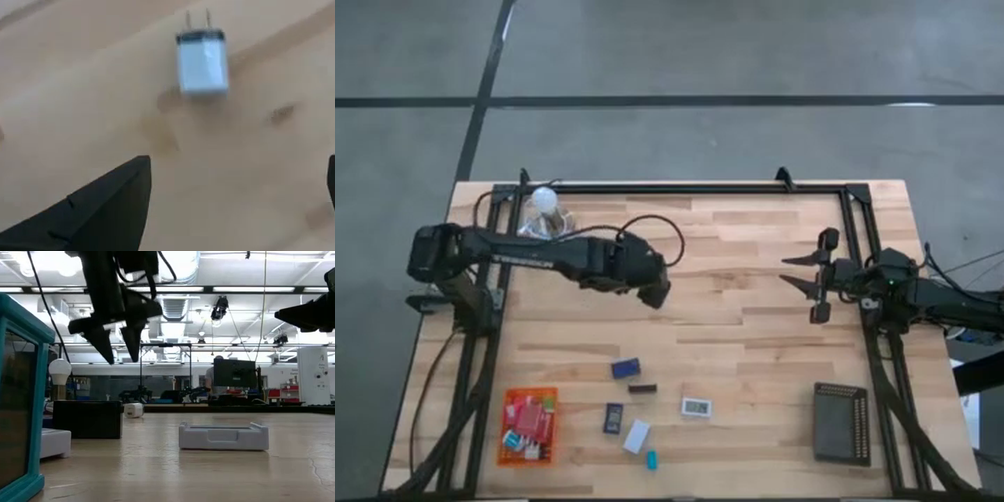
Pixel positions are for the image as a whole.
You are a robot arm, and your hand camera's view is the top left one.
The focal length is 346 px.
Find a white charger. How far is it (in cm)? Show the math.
Location: (203, 64)
Endpoints: (175, 54), (225, 51)
Apparent span = √((225 - 175)² + (54 - 51)²) = 50 px
Real span ≈ 2.8 cm
Depth = focal length · real span / apparent span = 346 · 2.8 / 50 = 19.4 cm
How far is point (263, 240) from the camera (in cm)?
20.4
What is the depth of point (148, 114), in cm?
21.3
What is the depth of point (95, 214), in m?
0.067
